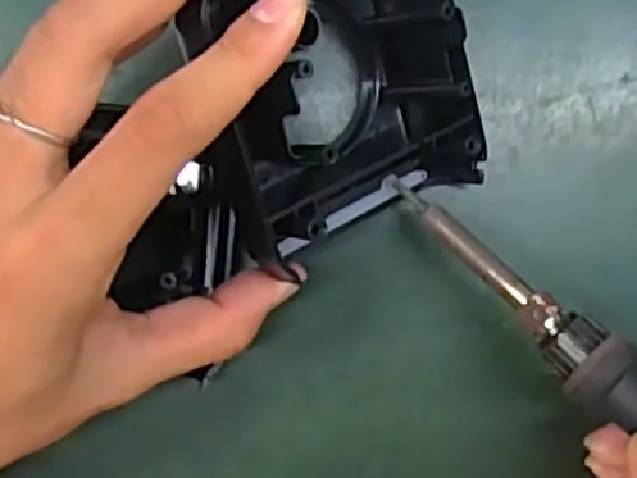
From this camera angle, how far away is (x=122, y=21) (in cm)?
20.6

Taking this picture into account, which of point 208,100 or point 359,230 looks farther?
point 359,230

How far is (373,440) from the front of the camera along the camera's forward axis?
31.7 cm

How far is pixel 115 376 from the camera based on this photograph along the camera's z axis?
24.0 centimetres

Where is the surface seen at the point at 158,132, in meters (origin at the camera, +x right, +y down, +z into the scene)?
(-0.037, -0.025, 0.201)

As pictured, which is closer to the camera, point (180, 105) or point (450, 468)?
point (180, 105)

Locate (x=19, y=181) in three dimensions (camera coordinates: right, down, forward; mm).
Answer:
(-71, -14, 205)

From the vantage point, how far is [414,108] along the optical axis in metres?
0.300

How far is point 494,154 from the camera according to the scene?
309 millimetres

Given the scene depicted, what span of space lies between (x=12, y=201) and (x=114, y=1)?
0.175ft

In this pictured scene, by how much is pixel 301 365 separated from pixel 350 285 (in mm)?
34

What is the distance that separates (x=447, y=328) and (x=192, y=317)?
102 mm

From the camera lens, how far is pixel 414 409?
316 mm

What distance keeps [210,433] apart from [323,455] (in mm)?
41

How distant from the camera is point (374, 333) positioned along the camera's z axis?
316mm

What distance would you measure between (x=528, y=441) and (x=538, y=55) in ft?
0.438

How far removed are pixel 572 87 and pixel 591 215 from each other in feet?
0.147

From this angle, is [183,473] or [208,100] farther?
[183,473]

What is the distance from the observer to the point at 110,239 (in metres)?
0.204

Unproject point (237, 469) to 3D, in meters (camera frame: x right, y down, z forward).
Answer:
(-0.029, 0.081, 0.313)

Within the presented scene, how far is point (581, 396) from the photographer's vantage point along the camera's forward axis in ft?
0.846
